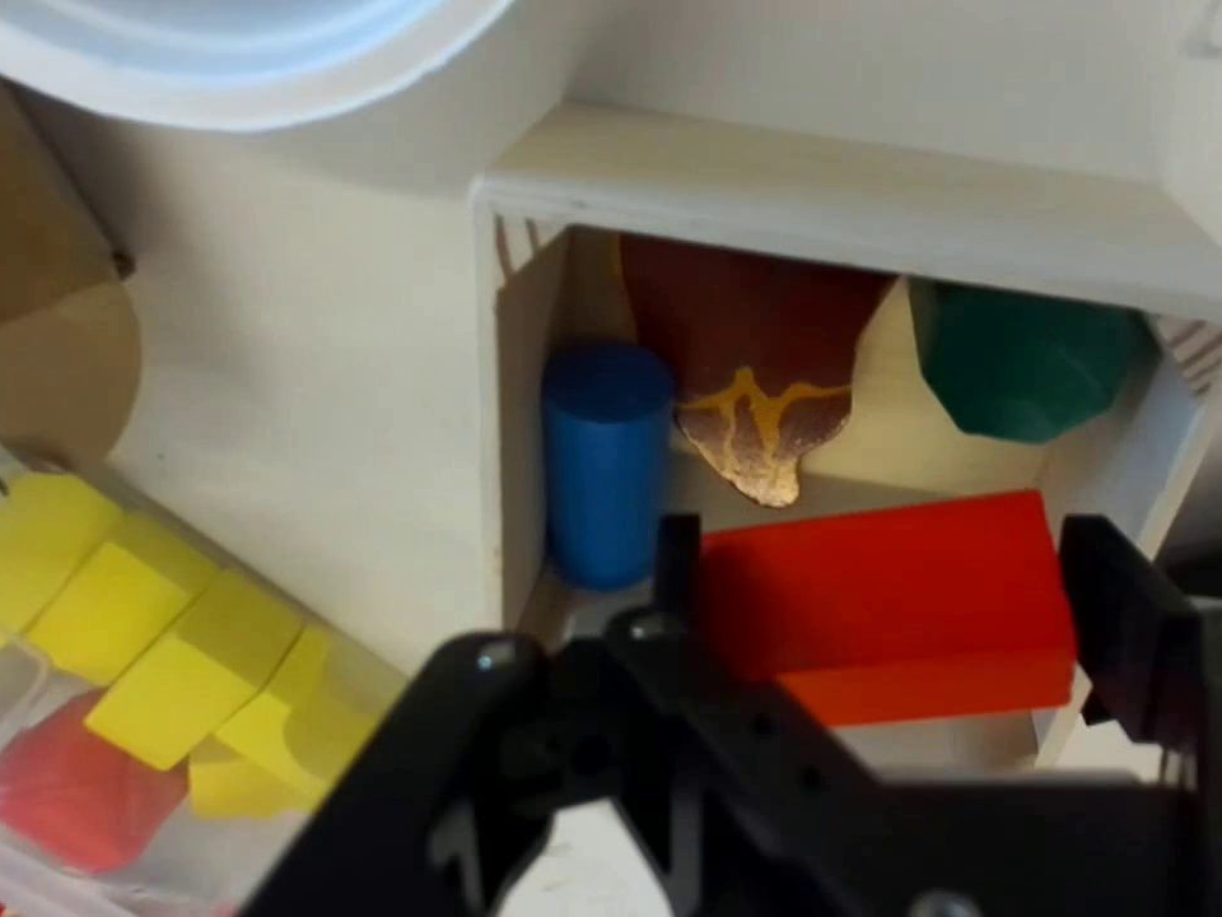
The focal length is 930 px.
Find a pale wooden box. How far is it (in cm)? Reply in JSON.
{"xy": [864, 210], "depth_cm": 16.3}
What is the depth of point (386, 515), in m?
0.268
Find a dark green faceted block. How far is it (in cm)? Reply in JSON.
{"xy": [1024, 363], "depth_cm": 18.0}
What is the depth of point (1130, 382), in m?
0.192
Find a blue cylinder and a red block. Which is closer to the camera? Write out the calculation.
Blue cylinder: pixel (609, 476), depth ≈ 20.4 cm
Red block: pixel (890, 637), depth ≈ 14.8 cm
Compare the depths: 14.8 < 20.4
Closer to the camera: red block
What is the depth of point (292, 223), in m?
0.222
